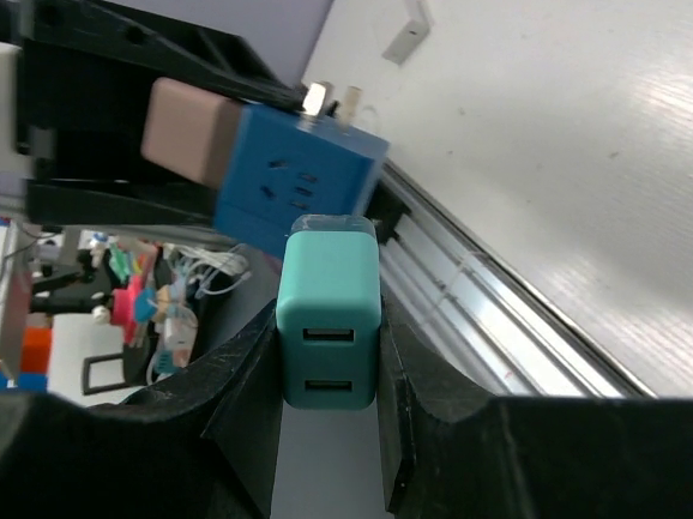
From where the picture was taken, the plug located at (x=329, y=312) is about 113 mm away.
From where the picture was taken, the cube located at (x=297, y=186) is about 199 mm away.
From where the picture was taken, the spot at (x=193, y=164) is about 215 mm away.
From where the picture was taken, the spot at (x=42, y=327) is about 2790 mm away.
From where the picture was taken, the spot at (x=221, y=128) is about 205 mm away.
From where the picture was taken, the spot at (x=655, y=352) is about 287 mm away.
